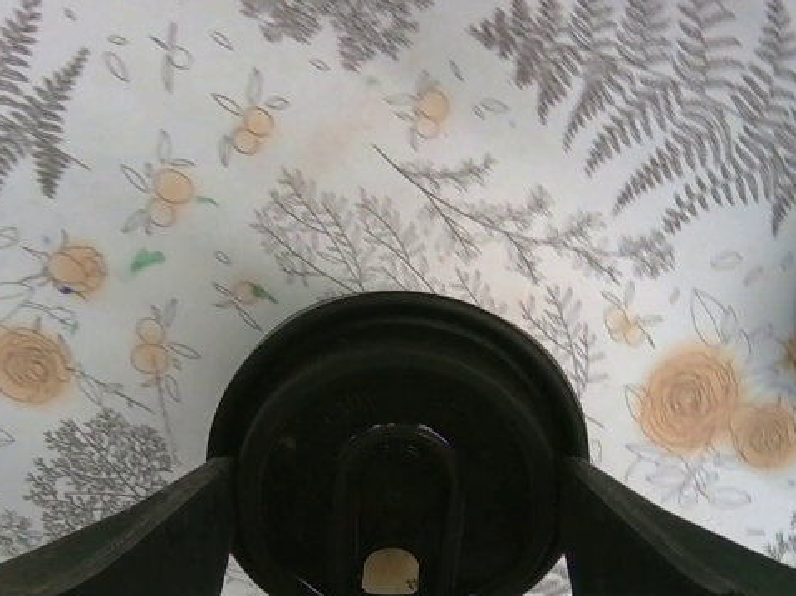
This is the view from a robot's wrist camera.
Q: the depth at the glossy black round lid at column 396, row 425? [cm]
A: 13.8
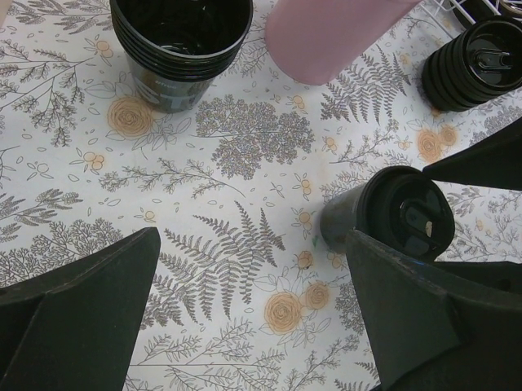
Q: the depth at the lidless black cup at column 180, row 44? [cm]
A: 28.9
